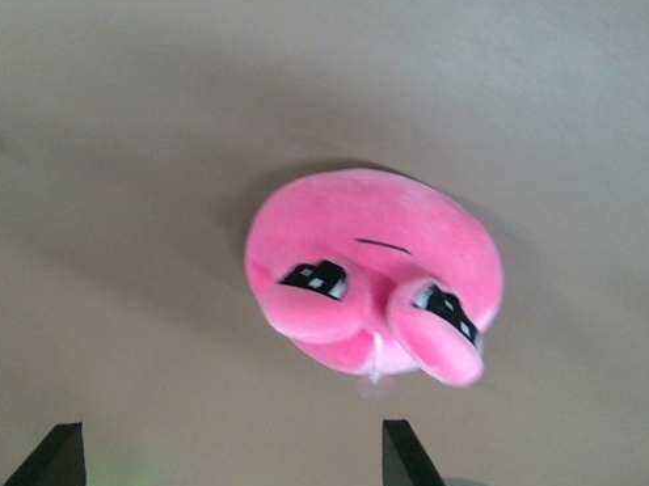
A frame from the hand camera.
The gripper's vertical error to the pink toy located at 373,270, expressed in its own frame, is 2.8 cm up.
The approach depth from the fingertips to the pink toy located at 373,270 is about 14.7 cm.
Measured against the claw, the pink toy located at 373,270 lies right.
